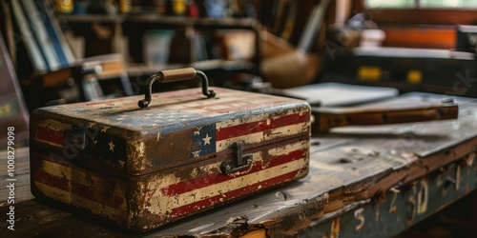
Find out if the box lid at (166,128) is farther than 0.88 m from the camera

Yes

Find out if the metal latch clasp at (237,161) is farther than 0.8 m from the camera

Yes

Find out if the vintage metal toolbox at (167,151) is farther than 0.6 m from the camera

Yes

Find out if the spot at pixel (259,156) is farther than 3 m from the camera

No

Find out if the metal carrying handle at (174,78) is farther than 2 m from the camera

No

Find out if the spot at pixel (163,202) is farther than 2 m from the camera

No

